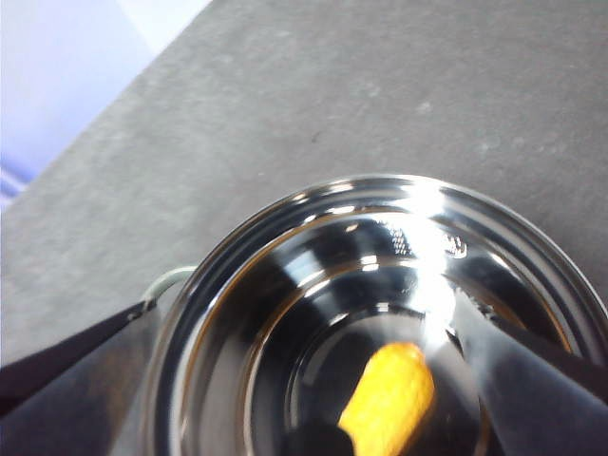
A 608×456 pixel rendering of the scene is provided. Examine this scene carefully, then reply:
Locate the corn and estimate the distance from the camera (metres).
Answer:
(388,399), 0.243 metres

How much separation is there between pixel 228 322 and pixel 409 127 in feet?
0.918

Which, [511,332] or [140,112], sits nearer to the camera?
[511,332]

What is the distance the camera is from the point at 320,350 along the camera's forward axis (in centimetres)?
31.7

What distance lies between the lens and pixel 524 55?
443 millimetres

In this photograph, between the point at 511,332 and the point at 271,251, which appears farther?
the point at 271,251

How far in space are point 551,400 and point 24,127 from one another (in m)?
1.306

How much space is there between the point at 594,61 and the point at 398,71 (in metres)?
0.190

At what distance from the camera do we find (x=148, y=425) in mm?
230

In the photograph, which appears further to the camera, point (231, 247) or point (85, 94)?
point (85, 94)

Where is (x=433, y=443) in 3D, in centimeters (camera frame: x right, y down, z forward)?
(7.6, 13.4, 26.7)

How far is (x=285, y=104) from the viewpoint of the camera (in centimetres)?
51.6

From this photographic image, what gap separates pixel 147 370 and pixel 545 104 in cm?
42.3

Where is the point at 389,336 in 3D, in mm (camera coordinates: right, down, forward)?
(56, 79, 308)

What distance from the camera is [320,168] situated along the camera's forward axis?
45.1 cm

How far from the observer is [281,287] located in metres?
0.301

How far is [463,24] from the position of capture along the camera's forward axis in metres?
0.492

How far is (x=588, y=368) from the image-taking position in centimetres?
9.1
